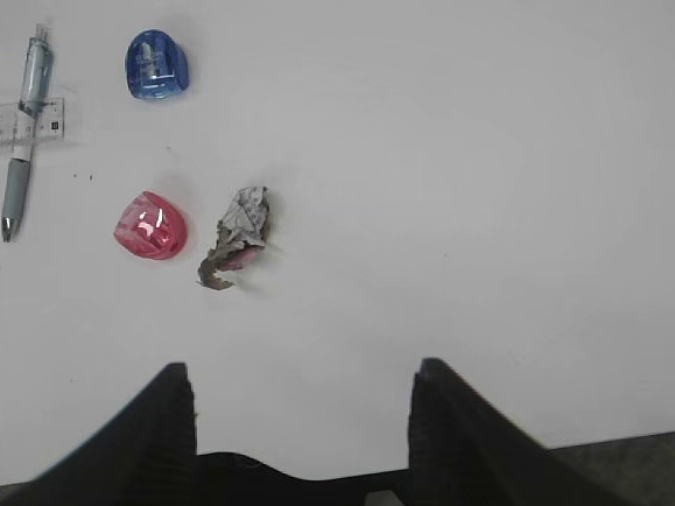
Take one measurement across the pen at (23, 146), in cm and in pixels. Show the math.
Real span ≈ 15.0 cm
Endpoints: (7, 242), (45, 27)
Span in pixels = sqrt((45 - 7)^2 + (242 - 27)^2) = 218 px
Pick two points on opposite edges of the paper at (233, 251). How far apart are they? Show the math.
Real span ≈ 6.7 cm
Endpoints: (218, 289), (261, 187)
Span in pixels = sqrt((261 - 218)^2 + (289 - 187)^2) = 111 px
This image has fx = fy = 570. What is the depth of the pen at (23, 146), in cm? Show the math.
Distance from the camera = focal length * real span / span in pixels = 570 * 15.0 / 218 = 39.2 cm
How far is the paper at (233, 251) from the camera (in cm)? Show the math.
Distance from the camera = focal length * real span / span in pixels = 570 * 6.7 / 111 = 34.4 cm
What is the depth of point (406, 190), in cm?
33.9
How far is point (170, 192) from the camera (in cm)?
36.9
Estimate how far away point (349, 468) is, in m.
0.333
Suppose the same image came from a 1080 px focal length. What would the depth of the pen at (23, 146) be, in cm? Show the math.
Distance from the camera = focal length * real span / span in pixels = 1080 * 15.0 / 218 = 74.3 cm
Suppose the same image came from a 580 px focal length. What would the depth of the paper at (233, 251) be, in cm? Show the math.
Distance from the camera = focal length * real span / span in pixels = 580 * 6.7 / 111 = 35.0 cm
